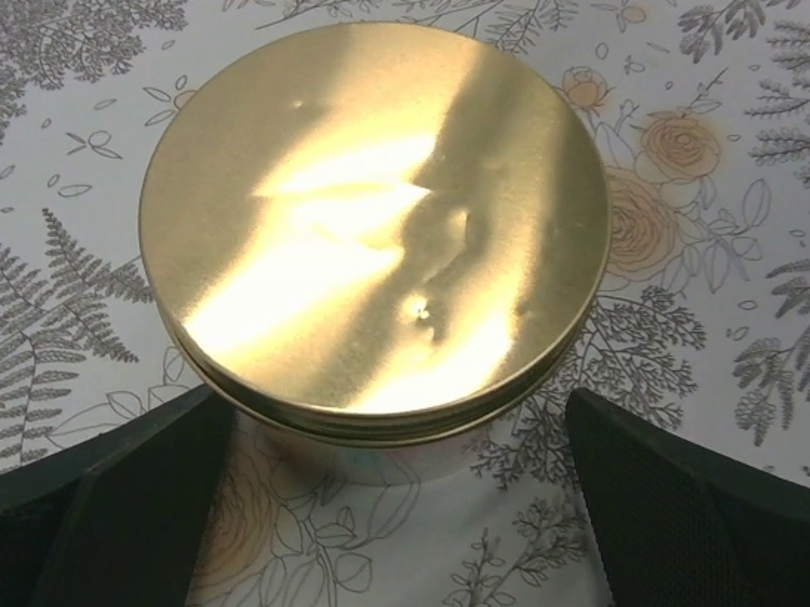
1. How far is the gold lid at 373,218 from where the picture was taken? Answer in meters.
0.097
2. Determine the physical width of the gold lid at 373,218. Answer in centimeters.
7.8
